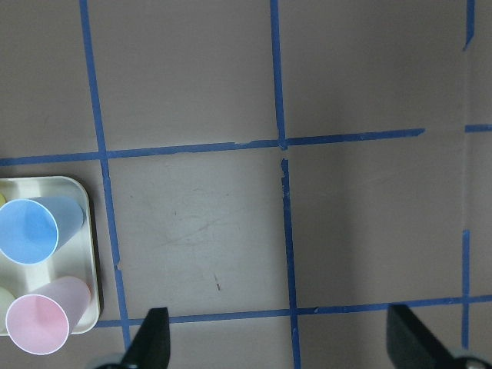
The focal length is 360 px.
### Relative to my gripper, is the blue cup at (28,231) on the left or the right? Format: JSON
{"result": "left"}

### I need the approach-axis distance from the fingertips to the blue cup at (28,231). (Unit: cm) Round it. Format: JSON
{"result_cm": 28}

